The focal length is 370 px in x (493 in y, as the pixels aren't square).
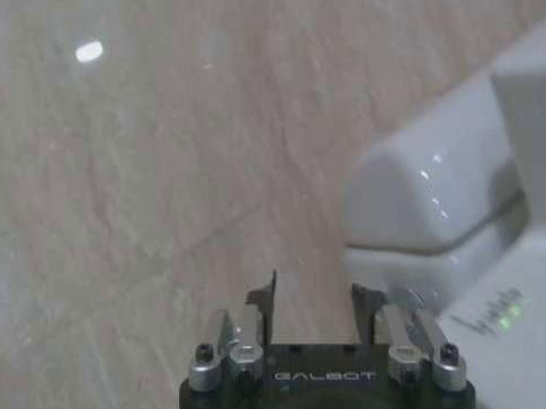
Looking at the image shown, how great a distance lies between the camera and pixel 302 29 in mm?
439

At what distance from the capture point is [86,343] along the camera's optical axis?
331mm

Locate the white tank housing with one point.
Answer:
[433, 193]

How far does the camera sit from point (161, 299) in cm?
35.1

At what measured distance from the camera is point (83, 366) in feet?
1.08

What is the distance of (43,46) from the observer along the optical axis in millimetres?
349

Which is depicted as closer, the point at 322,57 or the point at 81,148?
the point at 81,148

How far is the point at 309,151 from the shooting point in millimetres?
425

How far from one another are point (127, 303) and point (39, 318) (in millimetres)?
66

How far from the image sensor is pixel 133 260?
34.9 cm

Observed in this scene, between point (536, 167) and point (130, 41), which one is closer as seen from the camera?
point (536, 167)

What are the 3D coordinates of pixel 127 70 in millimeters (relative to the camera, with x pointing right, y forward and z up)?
(-142, 369, 99)

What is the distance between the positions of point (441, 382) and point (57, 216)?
330mm

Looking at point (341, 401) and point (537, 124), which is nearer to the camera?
point (341, 401)

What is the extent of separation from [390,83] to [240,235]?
0.25m

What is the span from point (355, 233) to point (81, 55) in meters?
0.29

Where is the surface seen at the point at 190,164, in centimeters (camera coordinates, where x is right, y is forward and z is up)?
(-8.2, 37.4, 3.0)

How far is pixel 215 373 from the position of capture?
12.1 cm
